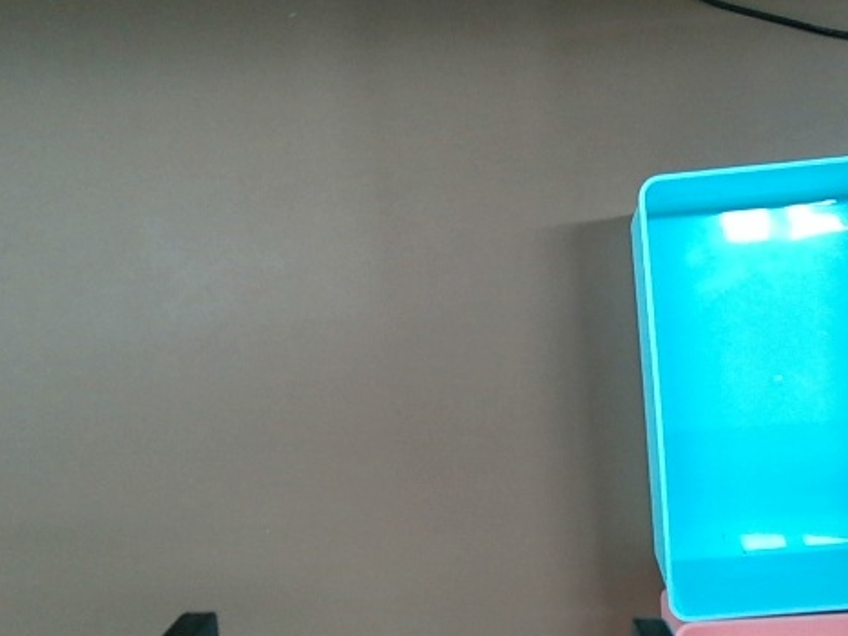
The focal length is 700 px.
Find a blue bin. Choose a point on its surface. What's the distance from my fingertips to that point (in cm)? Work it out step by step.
Where the fingertips would meet: pixel (431, 633), depth ≈ 16.4 cm
Blue bin: pixel (821, 294), depth ≈ 57.2 cm
Forward = object depth - fingertip depth = 57.2 - 16.4 = 40.8 cm
Right of the fingertips ≈ 29.3 cm
Down from the fingertips ≈ -12.8 cm
Total distance = √(forward² + right² + down²) = √(40.8² + 29.3² + (-12.8)²) = 51.8 cm
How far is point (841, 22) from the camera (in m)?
0.552
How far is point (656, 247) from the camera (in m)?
0.576
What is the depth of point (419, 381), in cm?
59.5
